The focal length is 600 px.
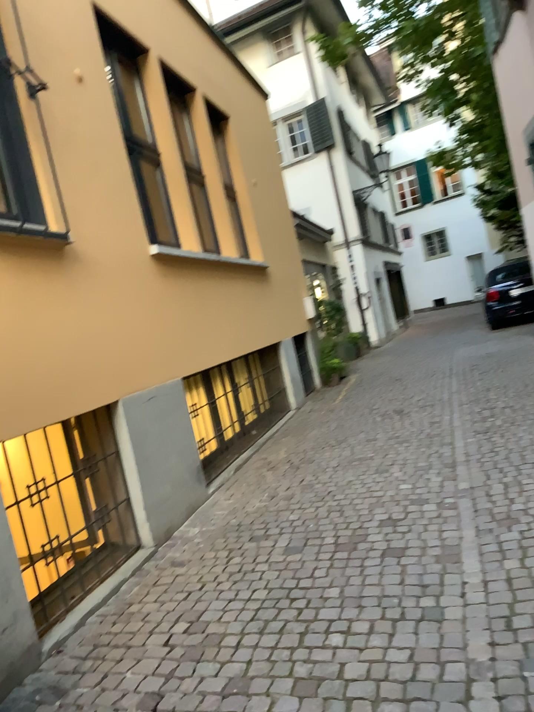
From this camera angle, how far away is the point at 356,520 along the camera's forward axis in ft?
12.3

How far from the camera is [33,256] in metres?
3.38

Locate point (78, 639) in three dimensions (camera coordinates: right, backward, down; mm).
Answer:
(-921, -2920, 1430)

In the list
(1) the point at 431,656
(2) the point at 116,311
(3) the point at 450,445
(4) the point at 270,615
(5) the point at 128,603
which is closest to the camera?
(1) the point at 431,656

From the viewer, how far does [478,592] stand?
2629 millimetres

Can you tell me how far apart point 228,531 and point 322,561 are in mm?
968

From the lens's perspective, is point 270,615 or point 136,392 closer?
point 270,615

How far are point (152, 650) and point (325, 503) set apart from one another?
5.86 feet

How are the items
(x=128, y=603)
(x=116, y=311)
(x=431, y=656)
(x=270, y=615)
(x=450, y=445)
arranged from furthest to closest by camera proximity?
(x=450, y=445)
(x=116, y=311)
(x=128, y=603)
(x=270, y=615)
(x=431, y=656)

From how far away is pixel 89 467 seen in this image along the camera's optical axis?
12.5ft

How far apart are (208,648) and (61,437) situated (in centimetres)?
167

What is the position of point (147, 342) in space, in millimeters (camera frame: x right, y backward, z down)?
(-897, -4512, -47)

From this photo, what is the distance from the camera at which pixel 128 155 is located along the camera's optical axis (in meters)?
4.85

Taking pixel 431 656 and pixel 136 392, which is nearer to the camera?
pixel 431 656

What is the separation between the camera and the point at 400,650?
2.33 meters

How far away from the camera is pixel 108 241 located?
4.25 metres

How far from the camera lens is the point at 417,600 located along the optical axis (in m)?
2.66

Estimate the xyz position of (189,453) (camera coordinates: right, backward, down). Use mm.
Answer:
(-623, -4848, 856)

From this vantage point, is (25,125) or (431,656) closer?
(431,656)

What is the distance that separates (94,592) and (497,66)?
320 centimetres

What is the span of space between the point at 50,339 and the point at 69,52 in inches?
88.7

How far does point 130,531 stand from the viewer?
3.97 metres

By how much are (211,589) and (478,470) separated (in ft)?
6.83
